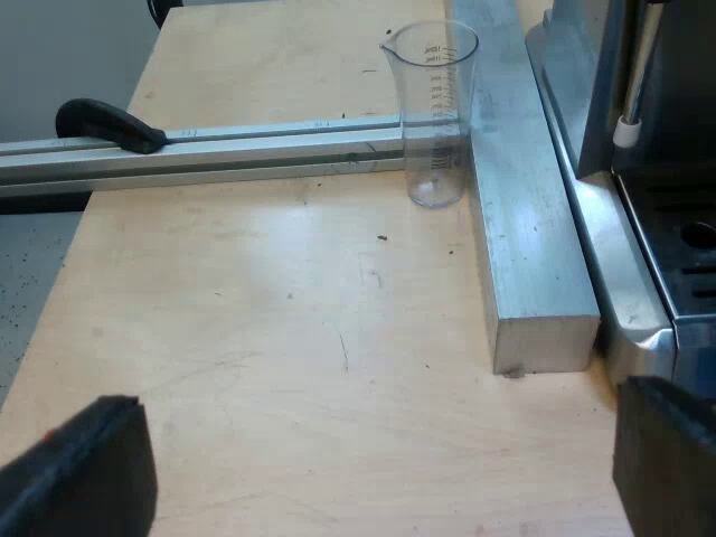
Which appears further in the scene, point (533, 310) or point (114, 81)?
point (114, 81)

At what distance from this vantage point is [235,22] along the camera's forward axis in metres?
0.690

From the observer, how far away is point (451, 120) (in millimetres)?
428

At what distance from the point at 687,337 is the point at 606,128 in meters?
0.132

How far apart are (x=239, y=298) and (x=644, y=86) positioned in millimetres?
268

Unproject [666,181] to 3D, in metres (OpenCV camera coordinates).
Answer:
(0.173, -0.060, 0.395)

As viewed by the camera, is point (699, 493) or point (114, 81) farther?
point (114, 81)

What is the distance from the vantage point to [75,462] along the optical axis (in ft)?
0.302

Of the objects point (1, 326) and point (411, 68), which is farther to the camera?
point (1, 326)

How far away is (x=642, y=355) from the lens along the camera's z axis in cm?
33.1

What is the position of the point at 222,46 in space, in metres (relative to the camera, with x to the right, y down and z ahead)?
(-0.140, -0.231, 0.660)

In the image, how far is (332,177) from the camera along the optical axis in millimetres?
514

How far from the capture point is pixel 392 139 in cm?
49.1

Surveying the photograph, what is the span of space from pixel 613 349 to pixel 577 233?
0.250 feet

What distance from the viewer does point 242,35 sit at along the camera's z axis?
67.0cm

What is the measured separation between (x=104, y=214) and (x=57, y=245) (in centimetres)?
4.0

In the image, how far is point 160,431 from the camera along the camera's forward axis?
1.249ft

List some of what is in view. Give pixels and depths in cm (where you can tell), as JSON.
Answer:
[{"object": "metal bar", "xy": [526, 224], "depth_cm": 39.1}, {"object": "clear measuring glass", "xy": [434, 112]}]
